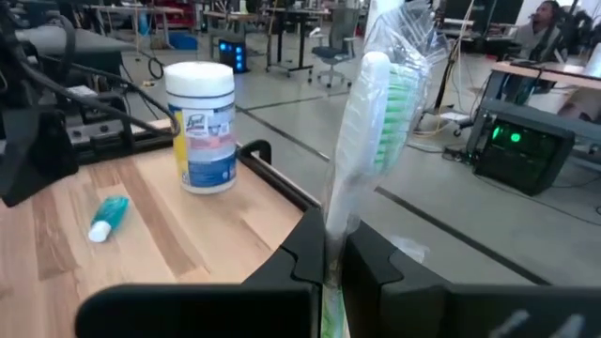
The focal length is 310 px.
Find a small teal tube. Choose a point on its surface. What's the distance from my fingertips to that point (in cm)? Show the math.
Where the fingertips would meet: at (330, 222), depth ≈ 10.9 cm
Small teal tube: at (107, 216), depth ≈ 45.5 cm
Forward = object depth - fingertip depth = 45.5 - 10.9 = 34.6 cm
Right of the fingertips ≈ -30.0 cm
Down from the fingertips ≈ 5.0 cm
Distance = sqrt(forward^2 + right^2 + down^2) = sqrt(34.6^2 + (-30.0)^2 + 5.0^2) = 46.1 cm
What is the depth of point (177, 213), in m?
0.502
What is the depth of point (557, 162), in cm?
226.9
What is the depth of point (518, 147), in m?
2.381
